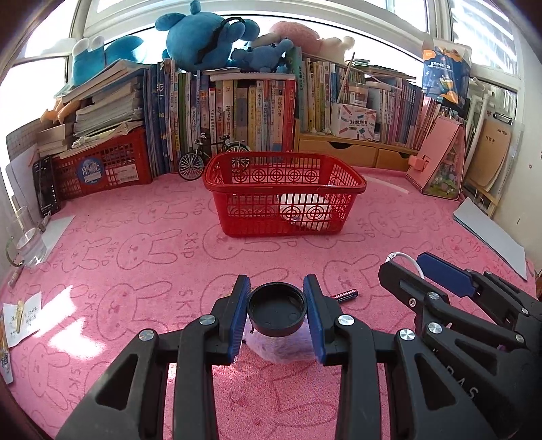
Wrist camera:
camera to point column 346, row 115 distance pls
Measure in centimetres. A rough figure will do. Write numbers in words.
Forty-six centimetres
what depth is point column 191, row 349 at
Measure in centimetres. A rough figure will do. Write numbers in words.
Six centimetres
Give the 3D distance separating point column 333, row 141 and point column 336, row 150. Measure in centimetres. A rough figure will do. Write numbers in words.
Two centimetres
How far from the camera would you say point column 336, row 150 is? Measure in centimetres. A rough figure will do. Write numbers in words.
Fifty centimetres
